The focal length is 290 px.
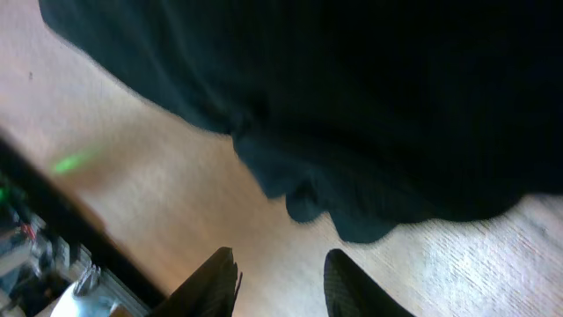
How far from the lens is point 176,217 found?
0.231m

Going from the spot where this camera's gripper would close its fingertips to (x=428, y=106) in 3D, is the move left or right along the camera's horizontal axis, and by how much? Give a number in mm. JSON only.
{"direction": "right", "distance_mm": 57}

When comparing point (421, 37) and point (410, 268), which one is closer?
point (421, 37)

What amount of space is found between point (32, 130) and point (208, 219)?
0.738 ft

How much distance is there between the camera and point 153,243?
27.2 centimetres

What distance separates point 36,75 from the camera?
0.236 meters

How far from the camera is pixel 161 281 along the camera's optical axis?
30.2 cm

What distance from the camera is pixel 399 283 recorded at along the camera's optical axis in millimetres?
155

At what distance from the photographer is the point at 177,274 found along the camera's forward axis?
0.278m

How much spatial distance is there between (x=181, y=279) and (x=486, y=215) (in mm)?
260

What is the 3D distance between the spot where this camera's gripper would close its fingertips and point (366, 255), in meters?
0.081

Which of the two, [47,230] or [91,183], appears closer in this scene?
[91,183]

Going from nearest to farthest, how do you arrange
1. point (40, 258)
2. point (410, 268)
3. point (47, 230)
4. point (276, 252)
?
point (410, 268) → point (276, 252) → point (47, 230) → point (40, 258)

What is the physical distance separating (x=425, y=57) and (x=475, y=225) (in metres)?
0.075

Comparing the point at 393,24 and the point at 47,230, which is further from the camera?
the point at 47,230

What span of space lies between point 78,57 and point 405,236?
0.785 feet

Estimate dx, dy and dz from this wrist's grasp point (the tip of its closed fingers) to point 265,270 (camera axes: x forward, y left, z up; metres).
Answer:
(0.112, 0.010, -0.047)

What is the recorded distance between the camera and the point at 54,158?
29.3 centimetres

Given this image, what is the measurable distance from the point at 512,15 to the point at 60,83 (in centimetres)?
28.3

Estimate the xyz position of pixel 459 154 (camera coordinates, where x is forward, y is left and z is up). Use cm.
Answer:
(10.9, -7.0, 0.1)

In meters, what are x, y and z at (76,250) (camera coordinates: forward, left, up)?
(0.327, 0.235, -0.107)

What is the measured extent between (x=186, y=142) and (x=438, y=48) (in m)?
0.147

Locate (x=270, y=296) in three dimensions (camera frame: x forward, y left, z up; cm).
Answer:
(21.9, 0.7, -10.7)

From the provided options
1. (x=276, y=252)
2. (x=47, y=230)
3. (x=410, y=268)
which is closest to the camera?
(x=410, y=268)

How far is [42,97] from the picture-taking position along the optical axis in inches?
9.76

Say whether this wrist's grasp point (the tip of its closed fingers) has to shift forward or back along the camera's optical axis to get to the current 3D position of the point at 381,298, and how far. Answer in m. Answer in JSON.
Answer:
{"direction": "back", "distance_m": 0.034}

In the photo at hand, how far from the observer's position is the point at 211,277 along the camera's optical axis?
0.070 metres
